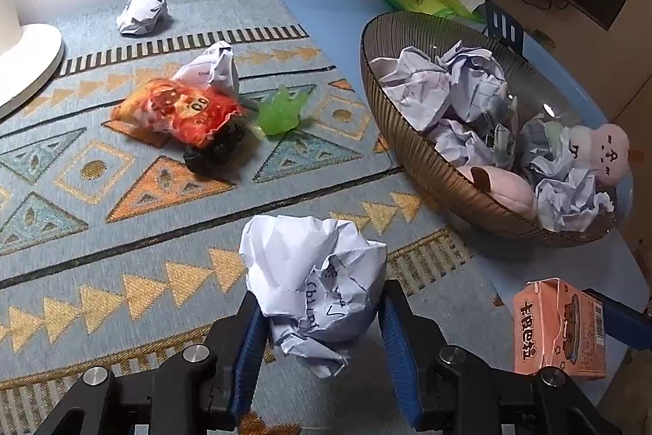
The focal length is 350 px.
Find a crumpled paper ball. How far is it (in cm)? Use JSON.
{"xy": [315, 274], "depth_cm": 9.9}
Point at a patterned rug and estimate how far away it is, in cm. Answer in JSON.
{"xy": [45, 218], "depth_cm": 16.7}
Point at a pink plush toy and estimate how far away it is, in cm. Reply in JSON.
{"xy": [606, 154], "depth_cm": 22.4}
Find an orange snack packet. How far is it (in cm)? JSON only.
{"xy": [180, 111], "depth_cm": 19.3}
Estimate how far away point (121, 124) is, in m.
0.22
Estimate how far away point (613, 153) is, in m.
0.22
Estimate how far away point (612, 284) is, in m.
0.27
